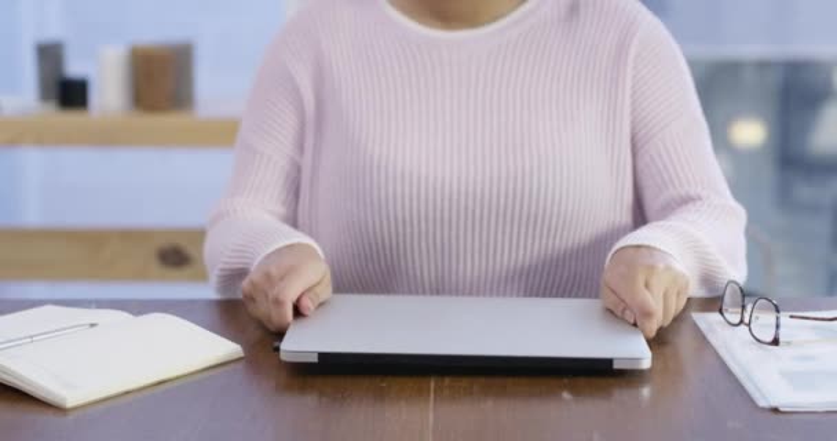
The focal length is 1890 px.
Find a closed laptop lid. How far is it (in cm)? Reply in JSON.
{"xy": [465, 331], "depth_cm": 171.3}
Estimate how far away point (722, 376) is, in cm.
165.9
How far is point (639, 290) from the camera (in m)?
1.762
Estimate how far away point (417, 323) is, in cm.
174.4
